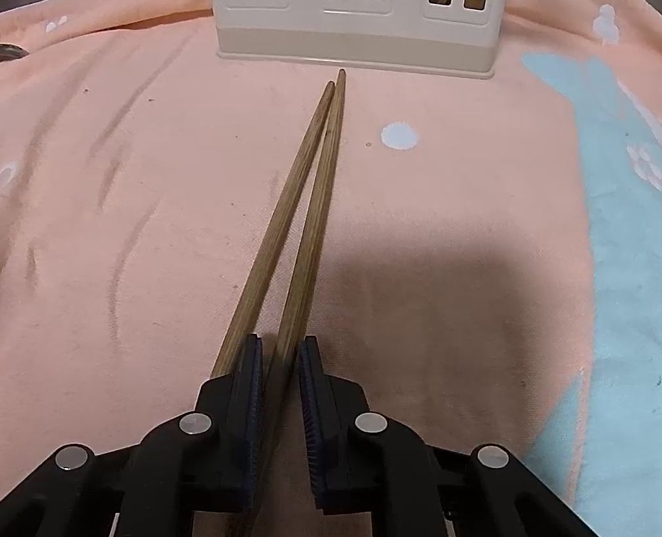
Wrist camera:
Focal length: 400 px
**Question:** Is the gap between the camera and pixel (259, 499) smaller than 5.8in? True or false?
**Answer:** true

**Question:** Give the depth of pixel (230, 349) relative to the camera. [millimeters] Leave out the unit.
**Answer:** 127

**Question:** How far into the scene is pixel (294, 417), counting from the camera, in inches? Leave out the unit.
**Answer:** 4.6

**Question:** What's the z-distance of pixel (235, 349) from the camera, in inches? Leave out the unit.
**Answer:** 5.0

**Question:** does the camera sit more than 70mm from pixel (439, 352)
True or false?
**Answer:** true

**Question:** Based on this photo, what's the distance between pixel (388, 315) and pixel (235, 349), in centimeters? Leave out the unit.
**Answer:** 5.3

